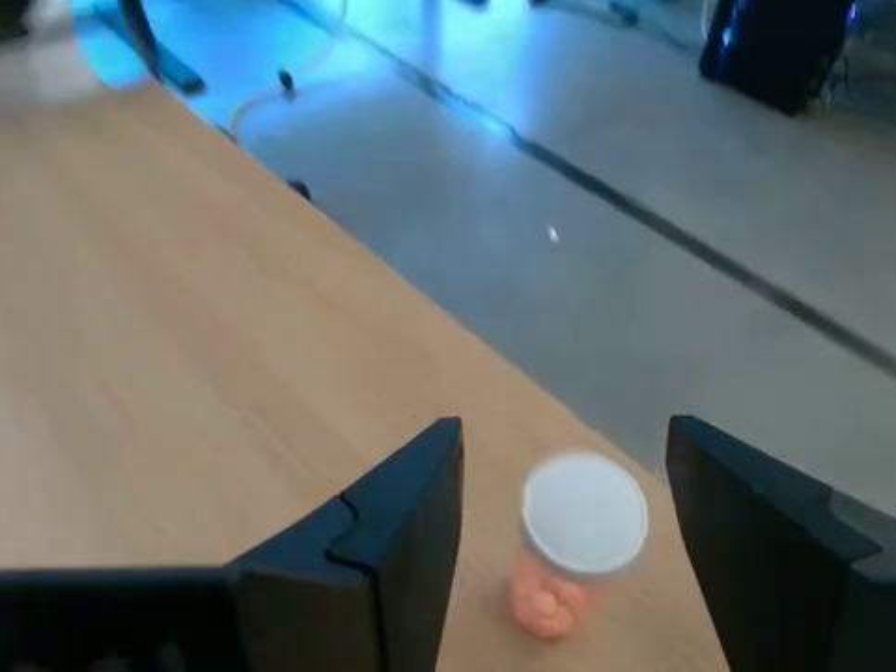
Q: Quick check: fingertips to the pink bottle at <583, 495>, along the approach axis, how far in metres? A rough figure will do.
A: approximately 0.01 m
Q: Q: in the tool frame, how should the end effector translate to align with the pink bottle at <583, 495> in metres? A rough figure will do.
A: 0.00 m to the right, 0.02 m down
